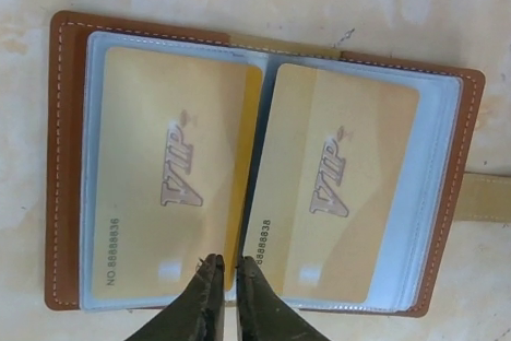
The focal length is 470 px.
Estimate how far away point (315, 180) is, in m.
0.174
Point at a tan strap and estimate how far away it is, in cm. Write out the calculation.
Location: (499, 200)
Opposite edges: (498, 222), (502, 176)
Apparent span = sqrt((502 - 498)^2 + (222 - 176)^2) = 46 px
Real span: about 2.2 cm
Distance = focal length * real span / apparent span = 470 * 2.2 / 46 = 22.5 cm
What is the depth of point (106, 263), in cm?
16.9
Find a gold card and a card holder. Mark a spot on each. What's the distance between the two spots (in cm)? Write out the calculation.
Gold card: pixel (342, 116), depth: about 16.9 cm
Card holder: pixel (393, 291), depth: about 20.1 cm
Gap in the image plane: about 7.5 cm
Depth gap = 20.1 - 16.9 = 3.2 cm
Distance = sqrt(gap in the image plane^2 + depth gap^2) = sqrt(7.5^2 + 3.2^2) = 8.2 cm
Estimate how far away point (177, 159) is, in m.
0.163
